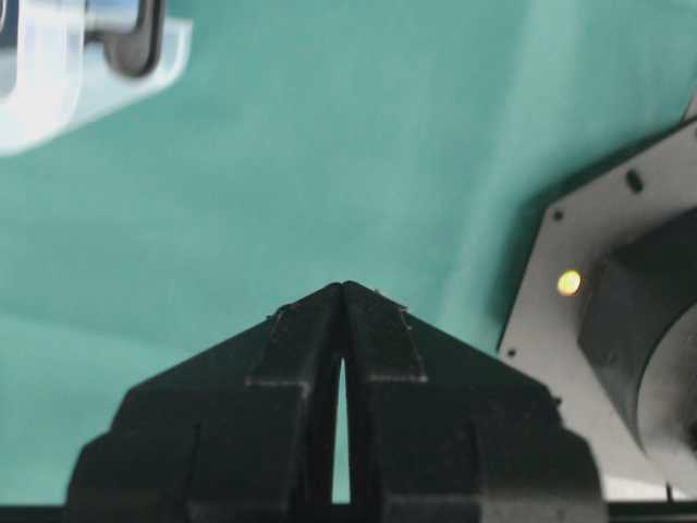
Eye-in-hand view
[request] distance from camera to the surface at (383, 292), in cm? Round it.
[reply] About 40 centimeters from the camera.
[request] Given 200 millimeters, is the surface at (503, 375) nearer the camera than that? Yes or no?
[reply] yes
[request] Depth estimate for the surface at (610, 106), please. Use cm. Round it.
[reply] Around 36 centimeters.
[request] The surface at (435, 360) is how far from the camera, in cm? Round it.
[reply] Maybe 10 centimeters.
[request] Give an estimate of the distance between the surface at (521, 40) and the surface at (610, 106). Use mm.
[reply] Just about 56 millimeters.
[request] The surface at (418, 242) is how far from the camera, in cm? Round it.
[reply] Roughly 39 centimeters.
